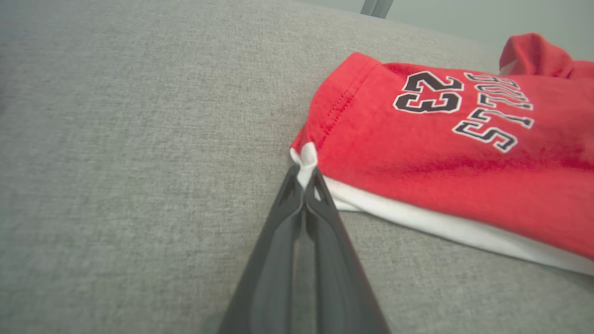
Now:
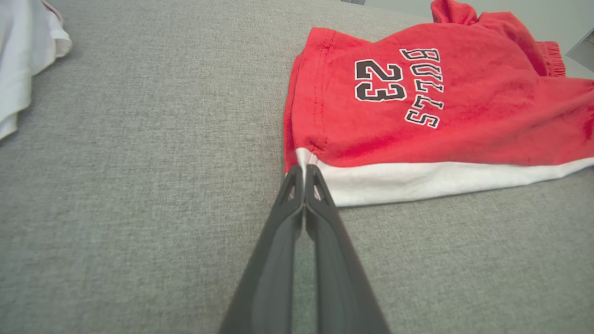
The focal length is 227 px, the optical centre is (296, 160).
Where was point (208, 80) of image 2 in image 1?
[181, 164]
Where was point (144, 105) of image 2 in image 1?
[70, 220]
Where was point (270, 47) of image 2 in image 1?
[280, 97]
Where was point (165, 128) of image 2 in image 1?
[96, 271]
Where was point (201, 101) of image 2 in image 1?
[164, 208]
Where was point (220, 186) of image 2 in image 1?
moved
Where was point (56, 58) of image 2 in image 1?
out of view
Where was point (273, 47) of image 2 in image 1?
[284, 97]
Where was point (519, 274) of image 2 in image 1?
out of view
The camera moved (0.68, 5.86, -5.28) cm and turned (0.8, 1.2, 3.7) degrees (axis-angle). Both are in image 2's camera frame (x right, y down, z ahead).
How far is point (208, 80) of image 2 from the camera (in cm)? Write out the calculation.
Match in image 1: (181, 164)
Lens distortion: small
Without the rotation = (181, 164) rotated by (-0.8, -1.2, -3.7) degrees = (176, 175)
Disparity in y = 175 - 80 = 95 px
Pixels from centre = 175 - 160 = 15 px
Depth = (focal length * move down - pixels from centre * move ahead) / disparity = (227 * 5.86 - 15 * (-5.28)) / 95 = (1330.22 - (-79.2)) / 95 = 1409.42 / 95 = 14.8 cm
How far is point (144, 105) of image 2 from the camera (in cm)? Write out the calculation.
Match in image 1: (70, 220)
Lens distortion: too large to triangulate
Estimated depth: about 12.7 cm
